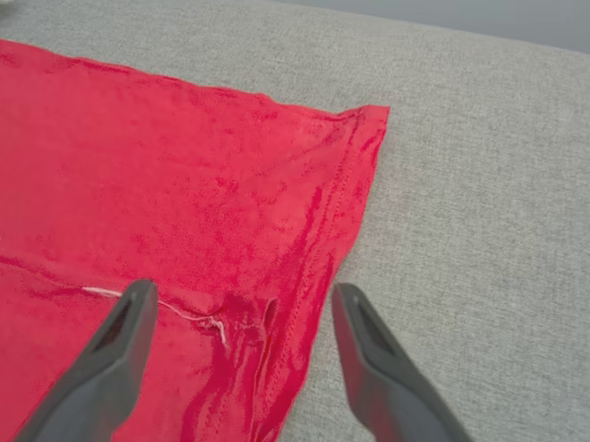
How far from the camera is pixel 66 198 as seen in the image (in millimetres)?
216

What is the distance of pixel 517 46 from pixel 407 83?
0.100m

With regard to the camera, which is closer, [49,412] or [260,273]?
[49,412]

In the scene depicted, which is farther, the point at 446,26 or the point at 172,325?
the point at 446,26

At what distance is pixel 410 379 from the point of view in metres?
0.082

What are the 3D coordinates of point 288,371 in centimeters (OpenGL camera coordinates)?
(-0.3, -6.1, -17.6)

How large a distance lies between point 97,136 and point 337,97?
0.471ft

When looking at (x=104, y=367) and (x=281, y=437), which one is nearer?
(x=104, y=367)

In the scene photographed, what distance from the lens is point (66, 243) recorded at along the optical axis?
7.94 inches

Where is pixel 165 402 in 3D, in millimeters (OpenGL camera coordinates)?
(-51, -73, -166)

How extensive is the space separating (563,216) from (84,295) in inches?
9.25

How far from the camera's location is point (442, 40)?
33.3 centimetres

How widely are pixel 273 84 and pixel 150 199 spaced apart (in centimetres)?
11.2

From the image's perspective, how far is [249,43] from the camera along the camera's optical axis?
308mm

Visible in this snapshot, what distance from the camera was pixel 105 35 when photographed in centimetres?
30.2

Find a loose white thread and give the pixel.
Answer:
(196,318)

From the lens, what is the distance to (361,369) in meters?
0.086

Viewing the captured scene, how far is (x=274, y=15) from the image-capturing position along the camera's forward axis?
0.336 m
